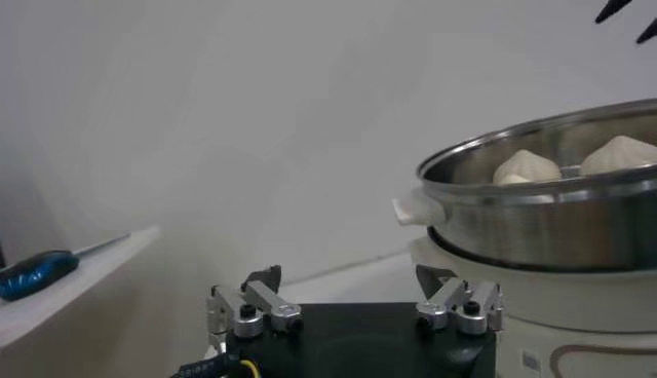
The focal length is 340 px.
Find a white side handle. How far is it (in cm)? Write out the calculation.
Pixel: (418, 209)
Edges: (397, 215), (438, 202)
Size in pixels = sqrt((438 - 397)^2 + (215 - 202)^2) = 43 px
True size: about 4.4 cm
Depth = focal length * true size / size in pixels = 340 * 4.4 / 43 = 34.8 cm
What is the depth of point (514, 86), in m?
0.64
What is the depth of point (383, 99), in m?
0.65
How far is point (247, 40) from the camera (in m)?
0.63
